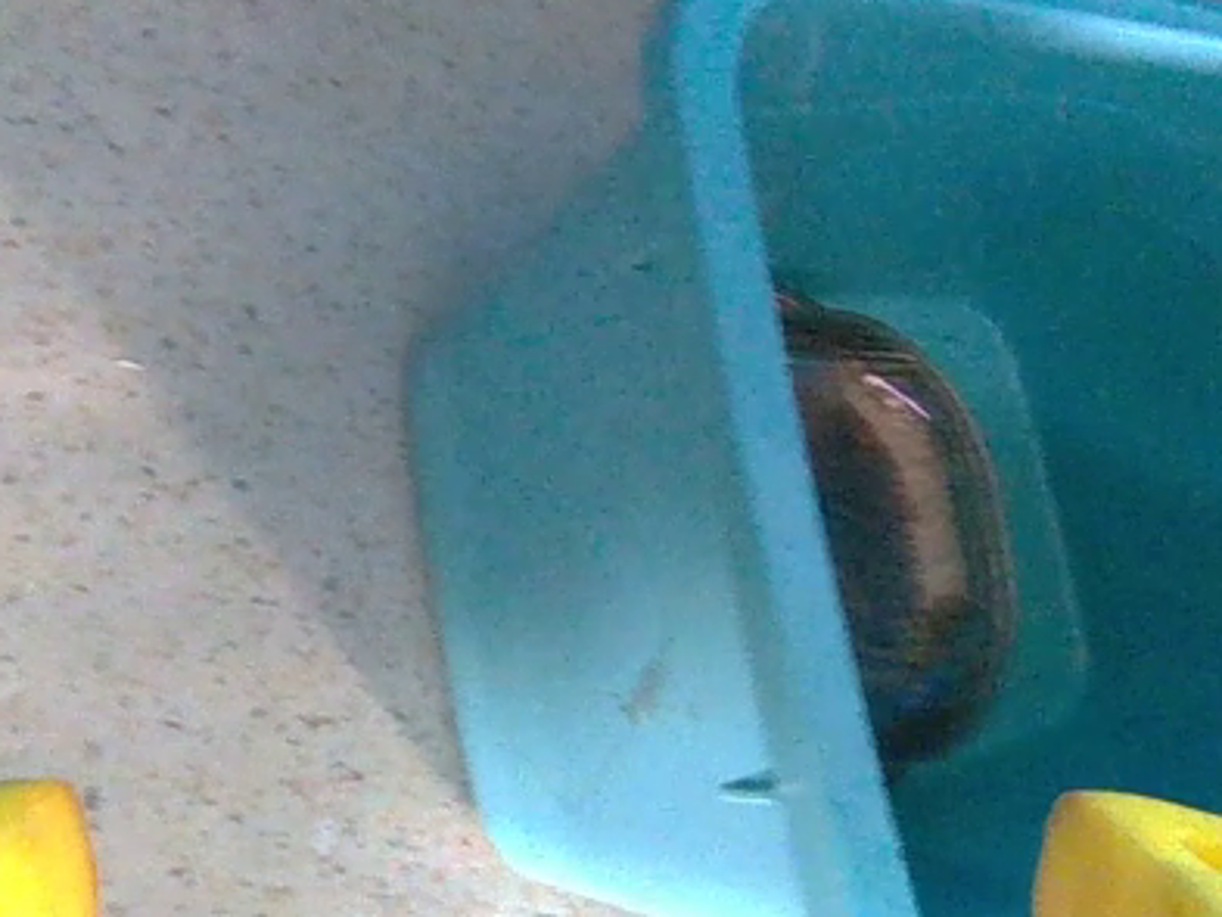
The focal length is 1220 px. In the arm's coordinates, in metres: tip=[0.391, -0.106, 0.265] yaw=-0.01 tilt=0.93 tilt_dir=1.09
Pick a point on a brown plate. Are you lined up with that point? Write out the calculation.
Brown plate: pixel (906, 523)
Spot straight below the gripper: (41, 822)
Gap right in the image ≈ 0.248 m
Gap up in the image ≈ 0.095 m
Image right, in the arm's axes = (cos(yaw), sin(yaw)) = (cos(-0.01), sin(-0.01)) = (1.000, -0.010)
Image up, in the arm's axes = (-sin(yaw), cos(yaw)) = (0.010, 1.000)
Move = gap right * image right + gap up * image up = 0.248 * (1.000, -0.010) + 0.095 * (0.010, 1.000) = (0.249, 0.093) m
Goal = tip + move = (0.391, -0.106) + (0.249, 0.093) = (0.640, -0.013) m
Distance to move = sqrt(0.249^2 + 0.093^2) = 0.266 m
Lined up (within 0.02 m)? 0.266 >= 0.02, so no
